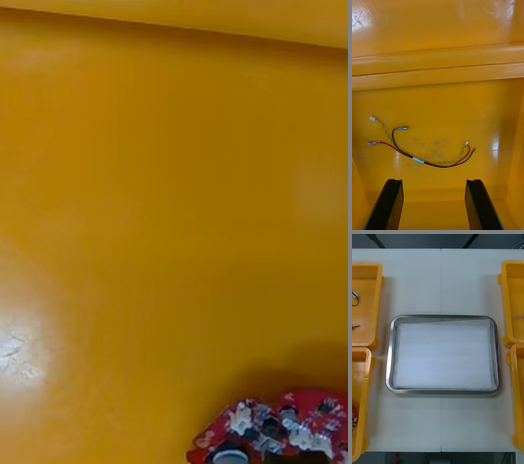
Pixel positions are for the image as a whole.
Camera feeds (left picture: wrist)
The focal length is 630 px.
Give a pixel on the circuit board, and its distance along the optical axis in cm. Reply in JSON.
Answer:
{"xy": [299, 433], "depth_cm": 27.4}

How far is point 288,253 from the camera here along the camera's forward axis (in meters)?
0.256

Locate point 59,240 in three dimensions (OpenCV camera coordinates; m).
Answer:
(-0.045, 0.003, 0.244)

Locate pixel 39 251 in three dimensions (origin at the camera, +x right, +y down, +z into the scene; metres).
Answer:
(-0.053, 0.008, 0.245)

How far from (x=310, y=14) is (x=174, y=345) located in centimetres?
15.9

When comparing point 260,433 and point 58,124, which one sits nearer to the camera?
point 58,124

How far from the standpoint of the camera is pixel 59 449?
0.953 ft

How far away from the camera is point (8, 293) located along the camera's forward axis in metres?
0.252

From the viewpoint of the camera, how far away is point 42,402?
0.278 meters

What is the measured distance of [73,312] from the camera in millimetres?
259

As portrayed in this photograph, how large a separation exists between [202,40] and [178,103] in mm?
24

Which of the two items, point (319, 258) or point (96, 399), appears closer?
point (319, 258)

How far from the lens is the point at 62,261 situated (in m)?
0.248

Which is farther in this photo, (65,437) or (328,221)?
(65,437)

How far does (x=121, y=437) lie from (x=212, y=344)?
2.50 inches

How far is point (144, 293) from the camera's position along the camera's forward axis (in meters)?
0.258

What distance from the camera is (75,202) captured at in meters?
0.237
